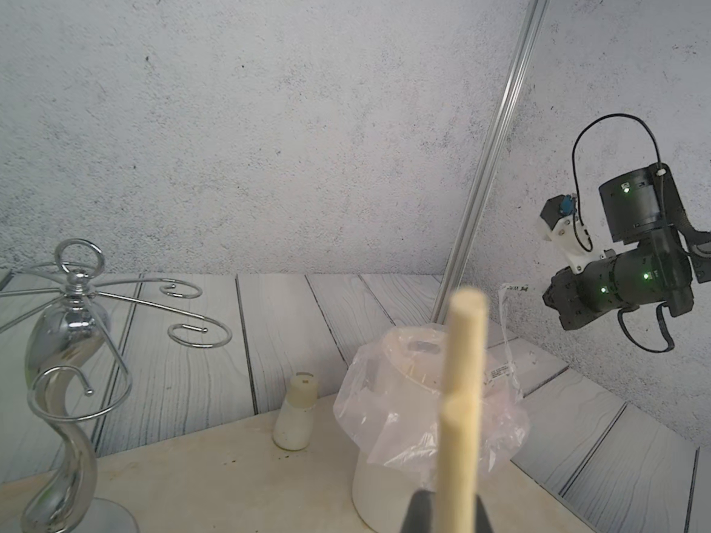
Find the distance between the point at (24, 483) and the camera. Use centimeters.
57 cm or so.
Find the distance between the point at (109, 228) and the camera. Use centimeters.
56 cm or so.
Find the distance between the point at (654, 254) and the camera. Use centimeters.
34 cm or so.
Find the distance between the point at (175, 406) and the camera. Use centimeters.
68 cm or so.
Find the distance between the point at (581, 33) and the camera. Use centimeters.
75 cm or so.
